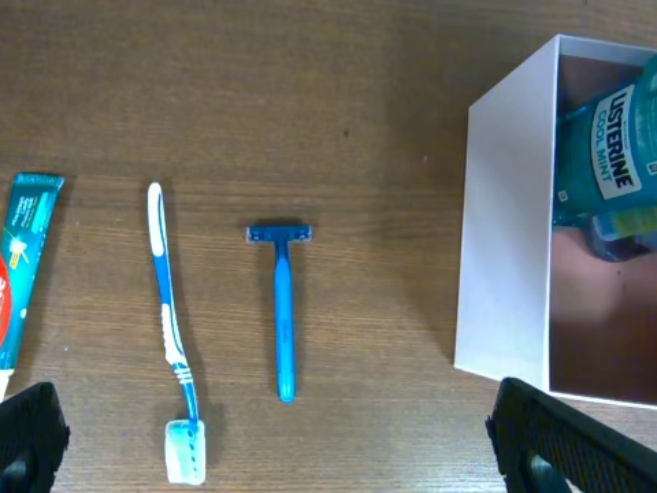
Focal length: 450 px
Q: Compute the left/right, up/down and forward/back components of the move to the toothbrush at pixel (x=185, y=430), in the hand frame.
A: 5.9 centimetres left, 14.9 centimetres down and 12.4 centimetres forward
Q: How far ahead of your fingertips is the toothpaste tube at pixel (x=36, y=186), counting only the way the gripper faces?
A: ~20.1 centimetres
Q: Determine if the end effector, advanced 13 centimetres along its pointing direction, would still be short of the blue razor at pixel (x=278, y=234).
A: Yes
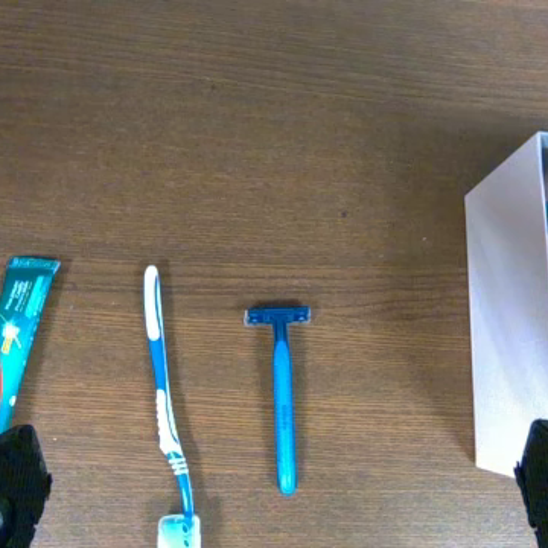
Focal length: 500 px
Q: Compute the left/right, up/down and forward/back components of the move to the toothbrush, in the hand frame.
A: 6.1 centimetres left, 18.3 centimetres down and 12.1 centimetres forward
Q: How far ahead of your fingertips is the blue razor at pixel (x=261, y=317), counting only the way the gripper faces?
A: ~20.5 centimetres
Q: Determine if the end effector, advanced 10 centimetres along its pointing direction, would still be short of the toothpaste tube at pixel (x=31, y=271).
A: Yes
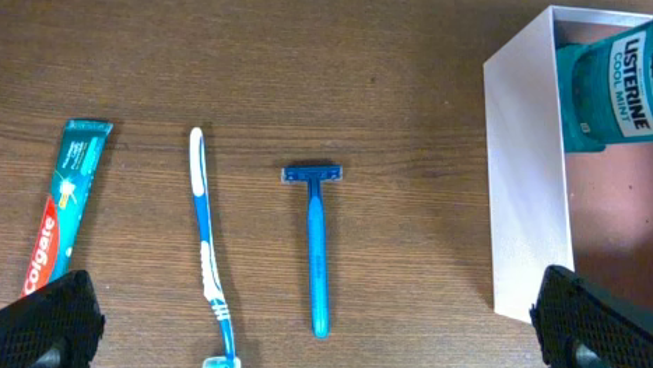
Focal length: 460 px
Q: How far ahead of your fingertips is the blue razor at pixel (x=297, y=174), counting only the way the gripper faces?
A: ~20.5 centimetres
